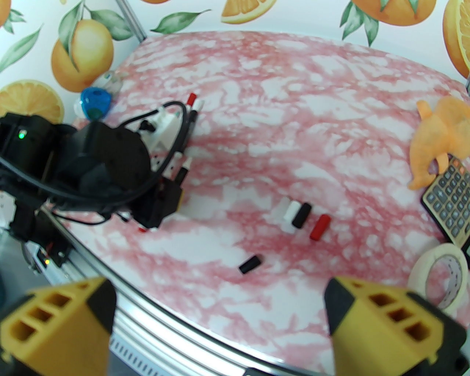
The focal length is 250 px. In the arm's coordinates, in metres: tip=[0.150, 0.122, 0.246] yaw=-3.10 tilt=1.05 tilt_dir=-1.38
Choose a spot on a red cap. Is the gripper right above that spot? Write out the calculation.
Red cap: pixel (320, 227)
Going straight down, the gripper lands at: (272, 306)
Offset right in the picture ≈ 0.076 m
Offset up in the picture ≈ 0.101 m
Picture right, in the arm's axes = (cos(yaw), sin(yaw)) = (cos(-3.10), sin(-3.10)) = (-0.999, -0.042)
Picture up, in the arm's axes = (-sin(yaw), cos(yaw)) = (0.042, -0.999)
Move = offset right × picture right + offset up × picture up = 0.076 × (-0.999, -0.042) + 0.101 × (0.042, -0.999) = (-0.072, -0.104) m
Goal = tip + move = (0.150, 0.122) + (-0.072, -0.104) = (0.078, 0.018) m
Length of the move = √((-0.072)² + (-0.104)²) = 0.126 m
Lined up (within 0.02 m)? 0.126 ≥ 0.02, so no
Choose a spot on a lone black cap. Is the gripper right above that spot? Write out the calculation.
Lone black cap: pixel (251, 264)
Going straight down, the gripper lands at: (272, 306)
Offset right in the picture ≈ -0.024 m
Offset up in the picture ≈ 0.062 m
Picture right, in the arm's axes = (cos(yaw), sin(yaw)) = (cos(-3.10), sin(-3.10)) = (-0.999, -0.042)
Picture up, in the arm's axes = (-sin(yaw), cos(yaw)) = (0.042, -0.999)
Move = offset right × picture right + offset up × picture up = -0.024 × (-0.999, -0.042) + 0.062 × (0.042, -0.999) = (0.027, -0.061) m
Goal = tip + move = (0.150, 0.122) + (0.027, -0.061) = (0.177, 0.061) m
Length of the move = √(0.027² + (-0.061)²) = 0.067 m
Lined up (within 0.02 m)? 0.067 ≥ 0.02, so no
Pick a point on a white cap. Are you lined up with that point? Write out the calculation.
White cap: pixel (290, 215)
Going straight down, the gripper lands at: (272, 306)
Offset right in the picture ≈ 0.037 m
Offset up in the picture ≈ 0.126 m
Picture right, in the arm's axes = (cos(yaw), sin(yaw)) = (cos(-3.10), sin(-3.10)) = (-0.999, -0.042)
Picture up, in the arm's axes = (-sin(yaw), cos(yaw)) = (0.042, -0.999)
Move = offset right × picture right + offset up × picture up = 0.037 × (-0.999, -0.042) + 0.126 × (0.042, -0.999) = (-0.032, -0.127) m
Goal = tip + move = (0.150, 0.122) + (-0.032, -0.127) = (0.118, -0.005) m
Length of the move = √((-0.032)² + (-0.127)²) = 0.131 m
Lined up (within 0.02 m)? 0.131 ≥ 0.02, so no
